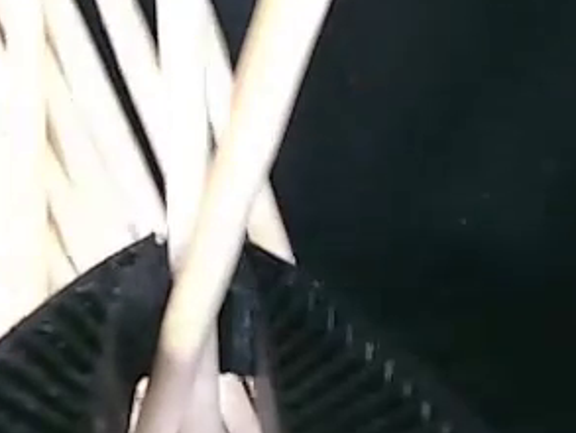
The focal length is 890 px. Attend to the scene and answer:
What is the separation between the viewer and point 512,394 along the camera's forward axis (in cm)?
16.7

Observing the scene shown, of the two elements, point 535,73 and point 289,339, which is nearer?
point 289,339

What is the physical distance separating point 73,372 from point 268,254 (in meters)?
0.04

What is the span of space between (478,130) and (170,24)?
0.05 metres

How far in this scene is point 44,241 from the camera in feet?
0.49

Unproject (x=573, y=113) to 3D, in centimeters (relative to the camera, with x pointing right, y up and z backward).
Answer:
(4.7, 1.7, -14.8)

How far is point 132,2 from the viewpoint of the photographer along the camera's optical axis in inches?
5.37

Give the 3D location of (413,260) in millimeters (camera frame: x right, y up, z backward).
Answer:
(22, -8, -156)

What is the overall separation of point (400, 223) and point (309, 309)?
0.129 ft

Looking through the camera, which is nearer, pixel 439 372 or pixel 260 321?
pixel 260 321

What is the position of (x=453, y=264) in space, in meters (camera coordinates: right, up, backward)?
(0.028, -0.008, -0.157)

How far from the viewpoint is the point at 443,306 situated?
0.16 meters

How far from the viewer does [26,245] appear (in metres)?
0.15

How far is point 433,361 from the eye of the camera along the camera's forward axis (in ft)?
0.54

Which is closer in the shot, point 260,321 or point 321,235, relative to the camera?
point 260,321

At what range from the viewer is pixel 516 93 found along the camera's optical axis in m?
0.15

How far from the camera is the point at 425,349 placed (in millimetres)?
162

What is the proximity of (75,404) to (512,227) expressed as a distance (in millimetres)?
84

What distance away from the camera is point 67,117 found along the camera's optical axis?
143 mm
